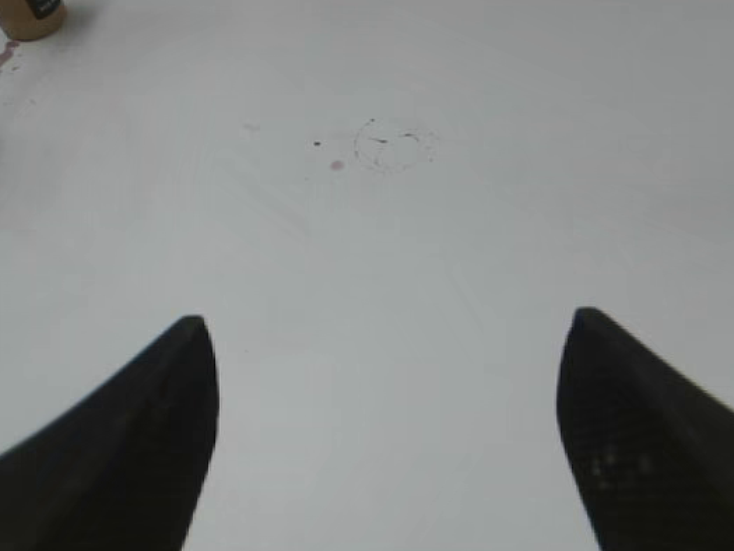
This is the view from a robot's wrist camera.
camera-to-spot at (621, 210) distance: 15.8 inches
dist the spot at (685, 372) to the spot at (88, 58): 17.9 inches
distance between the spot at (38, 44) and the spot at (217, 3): 5.4 inches
